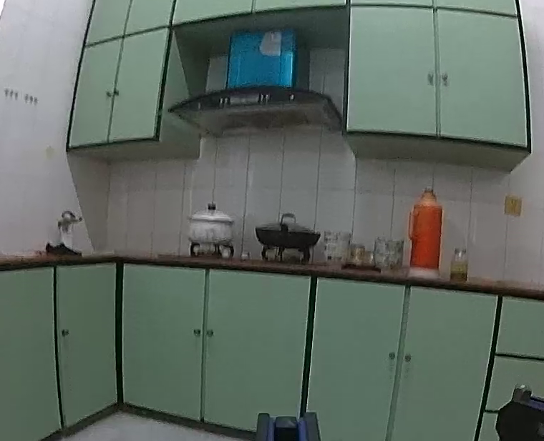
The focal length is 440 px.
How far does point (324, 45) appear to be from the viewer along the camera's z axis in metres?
2.233

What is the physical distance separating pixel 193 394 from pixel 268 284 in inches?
24.11

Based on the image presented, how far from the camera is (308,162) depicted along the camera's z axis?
2263 millimetres

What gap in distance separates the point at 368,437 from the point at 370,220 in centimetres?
104.3

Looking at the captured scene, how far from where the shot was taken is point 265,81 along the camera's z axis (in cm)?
206.2

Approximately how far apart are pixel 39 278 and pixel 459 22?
78.06 inches

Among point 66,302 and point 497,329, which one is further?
point 66,302

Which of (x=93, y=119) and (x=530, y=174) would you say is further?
(x=93, y=119)

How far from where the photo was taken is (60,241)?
218.3 centimetres

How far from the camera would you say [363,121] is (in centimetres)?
174.6

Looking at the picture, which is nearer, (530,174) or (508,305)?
(508,305)

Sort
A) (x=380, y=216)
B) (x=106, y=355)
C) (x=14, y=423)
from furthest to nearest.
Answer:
(x=380, y=216), (x=106, y=355), (x=14, y=423)

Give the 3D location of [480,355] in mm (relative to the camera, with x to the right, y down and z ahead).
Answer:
(779, 474, 1440)

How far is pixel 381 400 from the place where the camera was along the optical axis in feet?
5.080

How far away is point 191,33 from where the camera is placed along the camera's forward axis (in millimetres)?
2161

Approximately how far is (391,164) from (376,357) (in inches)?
39.30

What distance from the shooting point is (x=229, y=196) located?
2384mm

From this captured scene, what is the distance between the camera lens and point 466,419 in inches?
56.41

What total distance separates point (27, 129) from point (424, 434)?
92.04 inches

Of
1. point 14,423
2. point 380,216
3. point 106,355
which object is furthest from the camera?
point 380,216

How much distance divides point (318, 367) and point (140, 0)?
2.128m

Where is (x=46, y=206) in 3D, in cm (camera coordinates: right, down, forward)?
(-119.7, -12.5, 213.7)

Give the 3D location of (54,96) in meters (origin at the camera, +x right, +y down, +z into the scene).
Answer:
(-1.180, -0.736, 2.155)
